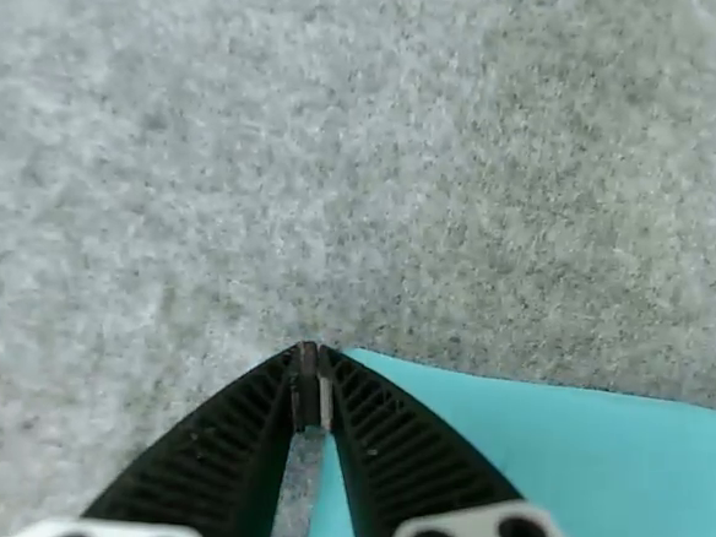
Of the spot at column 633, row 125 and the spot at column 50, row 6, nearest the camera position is the spot at column 50, row 6.
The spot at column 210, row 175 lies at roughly 0.123 meters from the camera.
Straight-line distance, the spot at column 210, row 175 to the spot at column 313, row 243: 0.027 meters.
